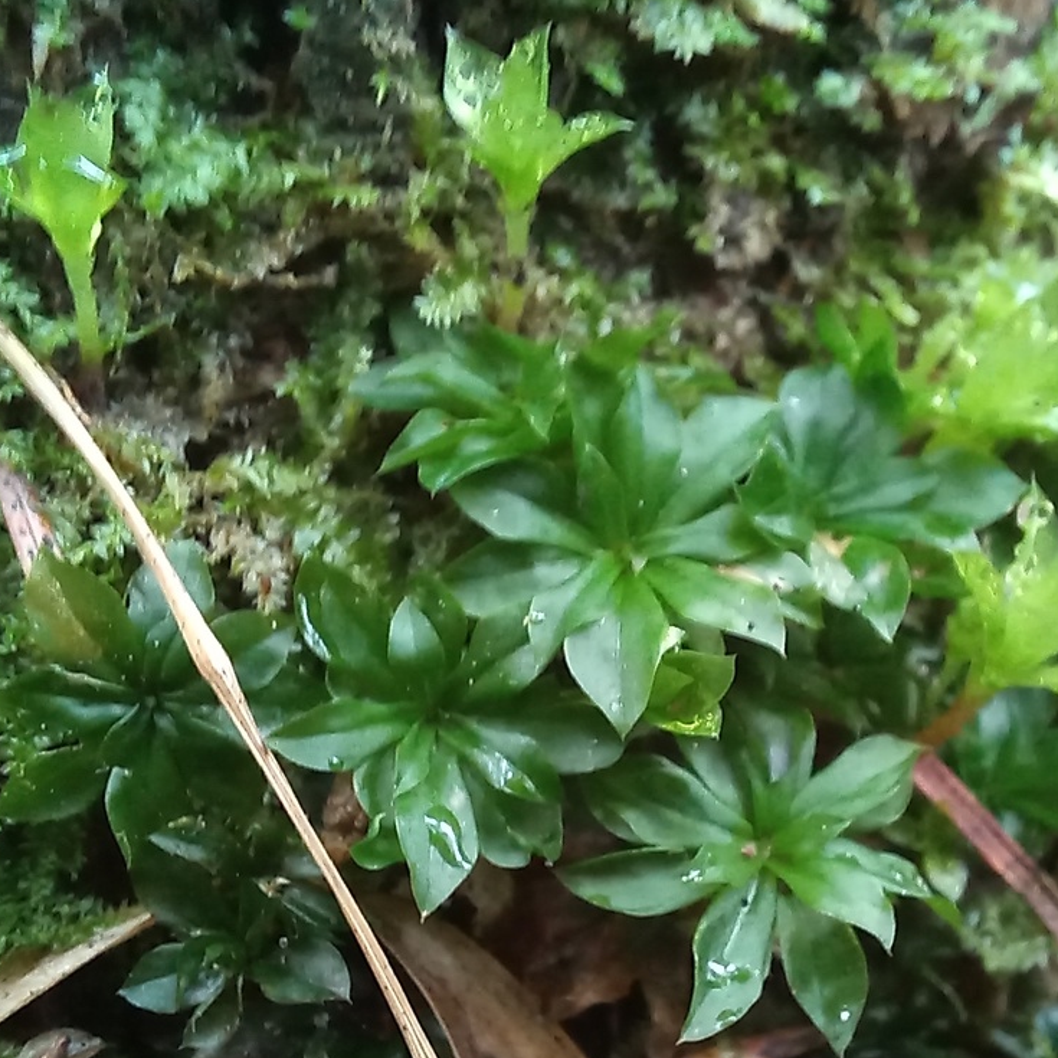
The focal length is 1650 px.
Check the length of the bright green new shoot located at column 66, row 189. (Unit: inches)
It's about 0.6 in long.
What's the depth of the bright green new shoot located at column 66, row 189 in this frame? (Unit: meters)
About 0.089 m.
